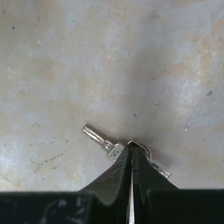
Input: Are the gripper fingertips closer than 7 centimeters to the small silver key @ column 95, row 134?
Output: yep
